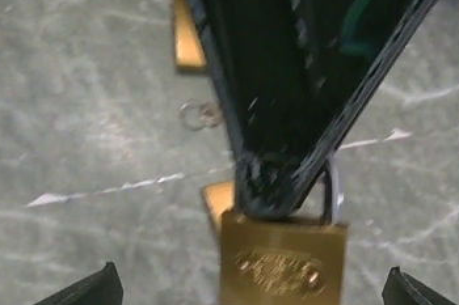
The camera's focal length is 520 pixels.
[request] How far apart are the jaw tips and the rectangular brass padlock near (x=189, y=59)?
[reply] Approx. 29.6 centimeters.
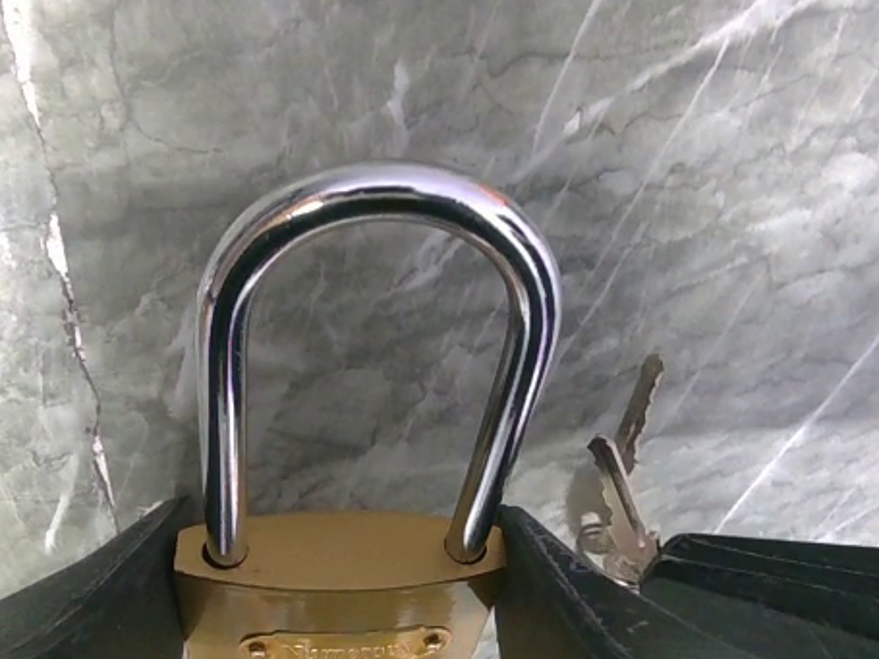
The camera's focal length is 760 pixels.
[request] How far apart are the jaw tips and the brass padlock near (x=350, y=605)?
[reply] Approx. 3.0 centimeters.
